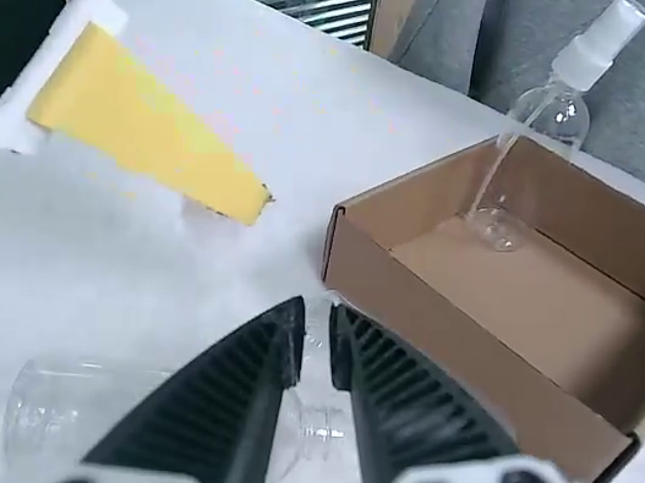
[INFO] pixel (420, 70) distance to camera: 51cm
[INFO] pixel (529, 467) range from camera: 8cm
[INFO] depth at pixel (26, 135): 13cm
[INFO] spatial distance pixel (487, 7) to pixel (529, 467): 44cm
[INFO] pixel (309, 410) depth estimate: 24cm
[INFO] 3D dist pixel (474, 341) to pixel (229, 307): 12cm
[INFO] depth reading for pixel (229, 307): 27cm
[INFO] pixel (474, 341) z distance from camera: 22cm
